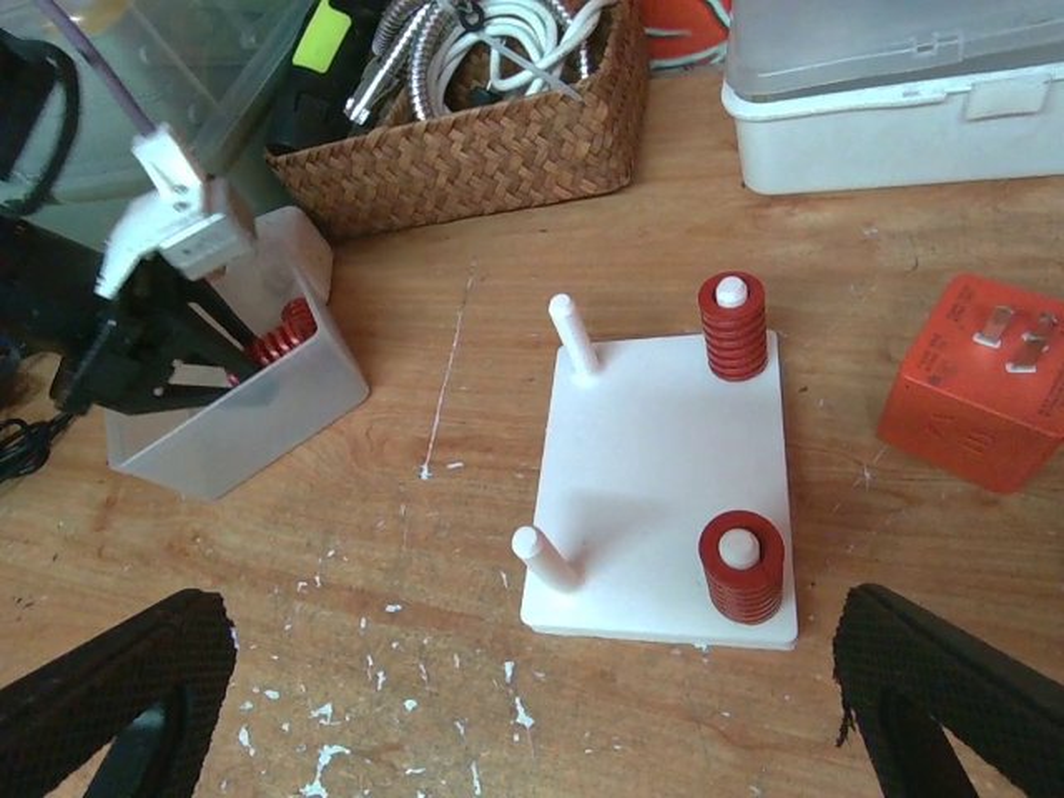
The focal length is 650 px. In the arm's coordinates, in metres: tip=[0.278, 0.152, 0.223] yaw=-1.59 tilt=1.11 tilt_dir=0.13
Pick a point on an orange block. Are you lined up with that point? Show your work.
Orange block: pixel (976, 394)
Going straight down, the gripper lands at: (688, 765)
Offset right in the image ≈ 0.131 m
Offset up in the image ≈ 0.114 m
Image right, in the arm's axes = (cos(yaw), sin(yaw)) = (cos(-1.59), sin(-1.59)) = (-0.019, -1.000)
Image up, in the arm's axes = (-sin(yaw), cos(yaw)) = (1.000, -0.019)
Move = offset right × image right + offset up × image up = 0.131 × (-0.019, -1.000) + 0.114 × (1.000, -0.019) = (0.112, -0.133) m
New position = tip + move = (0.278, 0.152) + (0.112, -0.133) = (0.390, 0.019) m
Distance to move = √(0.112² + (-0.133)²) = 0.174 m
Lined up (within 0.02 m)? 0.174 ≥ 0.02, so no
